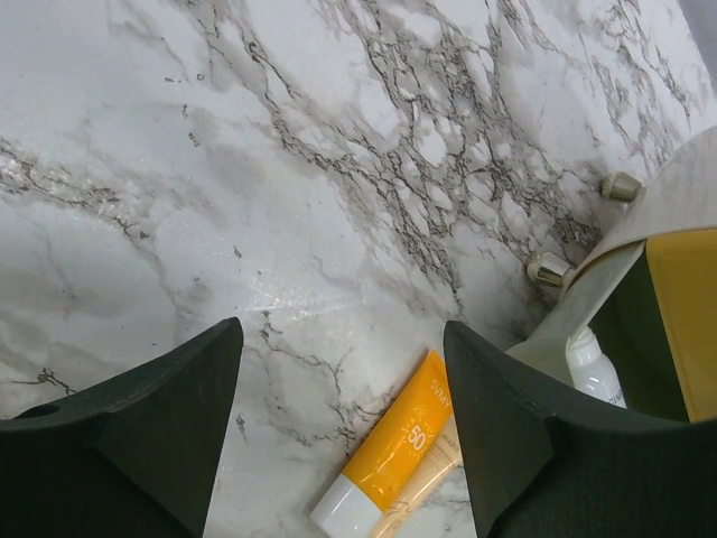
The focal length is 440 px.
Question: Pixel x=204, y=495 and the orange tube at x=394, y=447: distance?
a. 0.302 m b. 0.148 m c. 0.617 m d. 0.072 m
Answer: b

Question: Please compute the straight-line distance between pixel x=631, y=193 and pixel x=378, y=185.
a. 0.242 m b. 0.438 m c. 0.133 m d. 0.793 m
Answer: a

Question: Need the closer of pixel x=396, y=488 and pixel x=40, y=226 to the camera.
a. pixel x=396, y=488 b. pixel x=40, y=226
Answer: b

Question: What is the distance between the camera and the orange tube at x=394, y=447?
a. 0.137 m b. 0.245 m
Answer: b

Question: Which object, pixel x=204, y=495 or pixel x=131, y=254, has more distance to the camera?
a. pixel x=131, y=254 b. pixel x=204, y=495
Answer: a

Question: Pick the nearer of pixel x=378, y=114 and pixel x=631, y=193.
a. pixel x=378, y=114 b. pixel x=631, y=193
Answer: a

